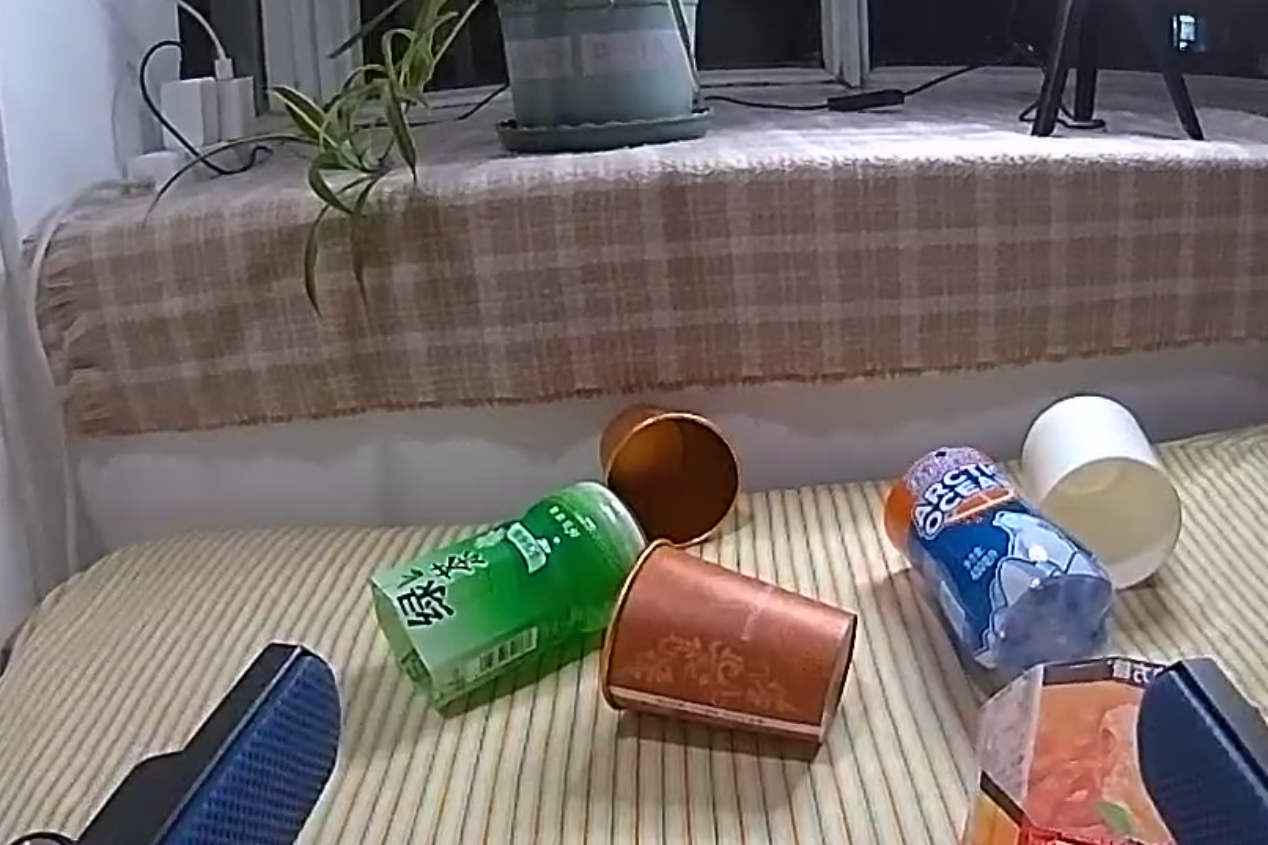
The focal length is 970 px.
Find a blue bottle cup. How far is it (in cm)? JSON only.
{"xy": [1002, 581], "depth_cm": 36.0}
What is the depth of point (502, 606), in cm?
38.5
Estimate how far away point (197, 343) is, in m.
0.51
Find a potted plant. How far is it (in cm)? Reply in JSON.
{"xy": [601, 54], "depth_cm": 58.2}
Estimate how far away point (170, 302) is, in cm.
50.1
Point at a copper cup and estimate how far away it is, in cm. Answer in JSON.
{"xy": [672, 471], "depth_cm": 52.0}
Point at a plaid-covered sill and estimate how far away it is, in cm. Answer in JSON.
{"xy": [727, 290], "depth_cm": 54.3}
